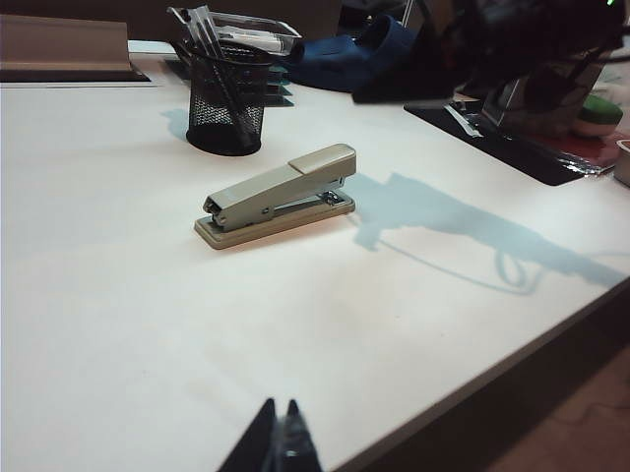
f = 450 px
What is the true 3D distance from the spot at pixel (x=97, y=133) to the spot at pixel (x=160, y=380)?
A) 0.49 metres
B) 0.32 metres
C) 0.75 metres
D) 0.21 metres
B)
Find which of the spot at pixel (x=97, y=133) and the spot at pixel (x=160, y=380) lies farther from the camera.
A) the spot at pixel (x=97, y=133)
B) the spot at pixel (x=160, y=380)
A)
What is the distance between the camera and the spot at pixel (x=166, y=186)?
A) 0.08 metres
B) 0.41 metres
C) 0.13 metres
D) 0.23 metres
B)
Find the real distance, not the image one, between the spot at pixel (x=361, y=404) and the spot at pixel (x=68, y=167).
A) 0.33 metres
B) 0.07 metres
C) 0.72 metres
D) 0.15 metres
A)
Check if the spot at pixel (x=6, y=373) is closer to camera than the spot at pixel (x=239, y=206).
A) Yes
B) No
A)
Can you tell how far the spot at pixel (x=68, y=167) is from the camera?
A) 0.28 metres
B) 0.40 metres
B)
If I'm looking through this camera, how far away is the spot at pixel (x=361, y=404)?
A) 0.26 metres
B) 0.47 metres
A)
